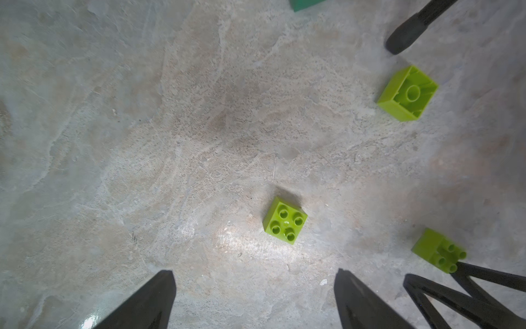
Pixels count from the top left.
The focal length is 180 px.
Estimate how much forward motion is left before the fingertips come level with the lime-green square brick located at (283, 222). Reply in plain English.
Along where the gripper points, the separation between its tips and the lime-green square brick located at (283, 222) is 7 cm.
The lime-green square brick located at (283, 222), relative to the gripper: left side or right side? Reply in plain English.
To center on the lime-green square brick located at (283, 222), the arm must translate right.
